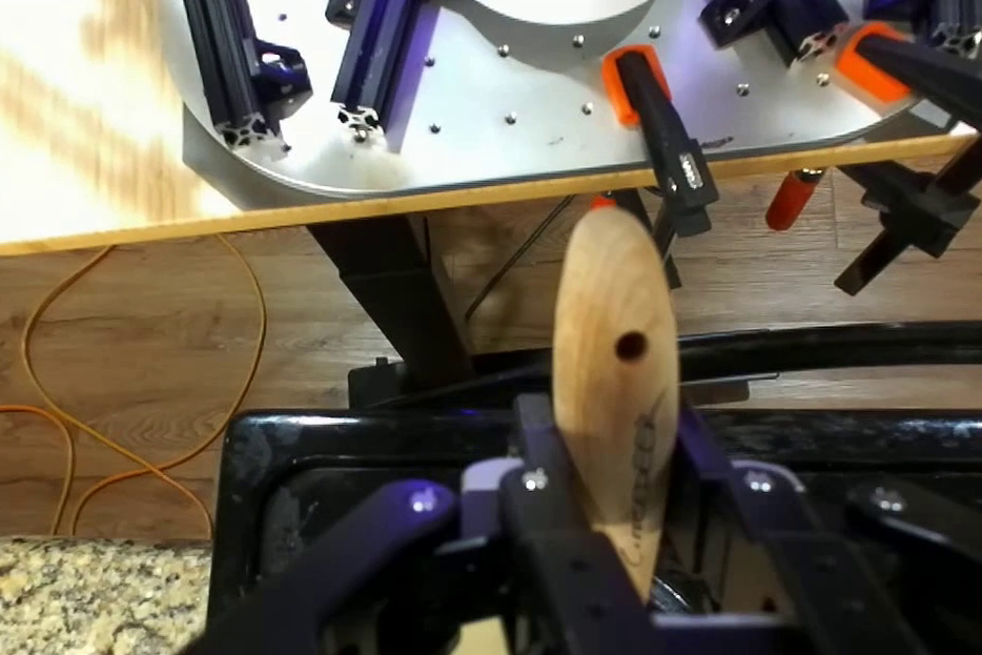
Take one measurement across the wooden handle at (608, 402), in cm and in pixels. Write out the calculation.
Physical size ~ 2.3 cm
Edge pixels: (554, 402), (677, 402)
Size in the image = 677 - 554 = 123 px
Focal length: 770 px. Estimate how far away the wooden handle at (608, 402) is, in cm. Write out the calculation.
Distance from the camera = focal length * physical size / size in the image = 770 * 2.3 / 123 = 14.4 cm
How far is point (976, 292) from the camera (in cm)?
125.7
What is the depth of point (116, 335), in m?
1.37
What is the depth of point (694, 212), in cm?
36.4
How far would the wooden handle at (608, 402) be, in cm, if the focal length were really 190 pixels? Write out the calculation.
Distance from the camera = focal length * physical size / size in the image = 190 * 2.3 / 123 = 3.6 cm
